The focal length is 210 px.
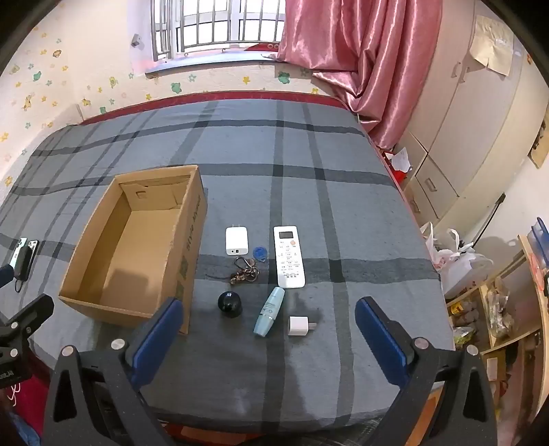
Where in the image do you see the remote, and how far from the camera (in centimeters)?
[289,256], 38.7 centimeters

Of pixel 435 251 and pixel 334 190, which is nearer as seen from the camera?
pixel 334 190

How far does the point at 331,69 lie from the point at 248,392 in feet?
4.665

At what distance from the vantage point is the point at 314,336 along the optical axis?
12.29 inches

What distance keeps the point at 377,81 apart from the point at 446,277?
115.2cm

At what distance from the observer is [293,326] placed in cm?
30.4

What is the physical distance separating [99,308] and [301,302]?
32.2 centimetres

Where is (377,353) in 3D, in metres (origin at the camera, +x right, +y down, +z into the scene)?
(0.051, 0.054, 0.080)

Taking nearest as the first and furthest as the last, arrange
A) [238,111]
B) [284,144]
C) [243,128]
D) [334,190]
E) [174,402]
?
[174,402] < [334,190] < [284,144] < [243,128] < [238,111]

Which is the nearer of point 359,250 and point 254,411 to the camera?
point 254,411

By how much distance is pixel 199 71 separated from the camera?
0.959 meters

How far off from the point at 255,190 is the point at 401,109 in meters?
1.192

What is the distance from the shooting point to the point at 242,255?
0.404 m

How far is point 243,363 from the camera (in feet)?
0.928

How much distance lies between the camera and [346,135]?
2.300 ft

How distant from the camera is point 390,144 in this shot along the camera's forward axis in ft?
3.923

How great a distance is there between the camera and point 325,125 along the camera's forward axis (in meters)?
0.741

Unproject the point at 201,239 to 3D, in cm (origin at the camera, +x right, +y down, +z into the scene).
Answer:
(-14.1, 0.2, 41.7)
